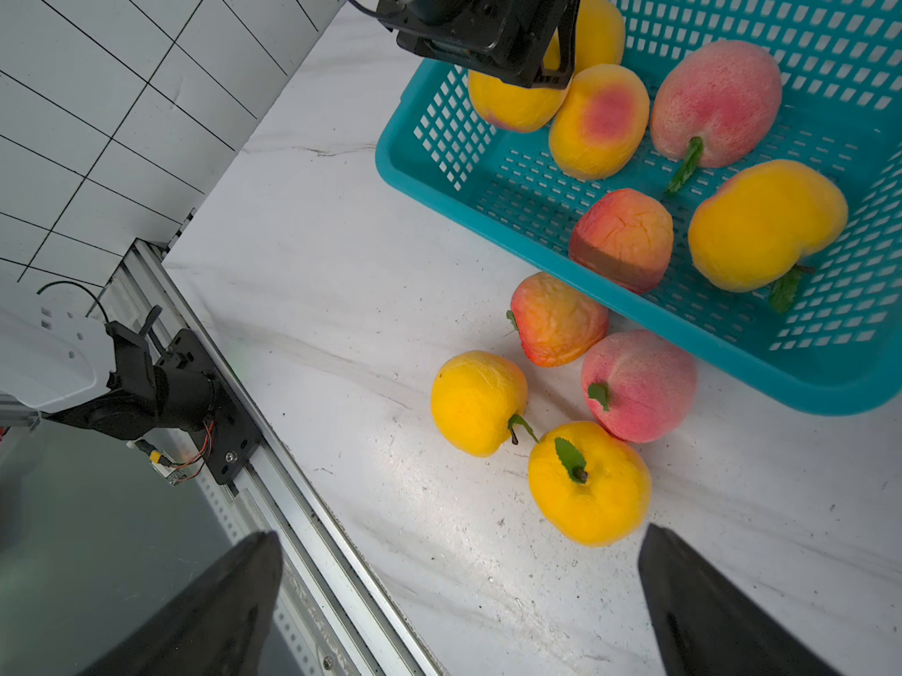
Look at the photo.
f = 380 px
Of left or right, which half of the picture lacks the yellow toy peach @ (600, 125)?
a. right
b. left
b. left
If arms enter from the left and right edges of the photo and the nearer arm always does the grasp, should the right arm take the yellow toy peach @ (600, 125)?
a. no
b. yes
b. yes
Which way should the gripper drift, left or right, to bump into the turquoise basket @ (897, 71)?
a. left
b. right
b. right
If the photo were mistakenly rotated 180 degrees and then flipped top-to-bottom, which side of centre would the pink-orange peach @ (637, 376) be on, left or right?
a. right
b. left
b. left
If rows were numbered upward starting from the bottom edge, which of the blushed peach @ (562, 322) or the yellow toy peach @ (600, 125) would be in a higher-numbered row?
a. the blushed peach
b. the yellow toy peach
b. the yellow toy peach
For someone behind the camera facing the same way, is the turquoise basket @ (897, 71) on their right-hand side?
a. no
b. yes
b. yes
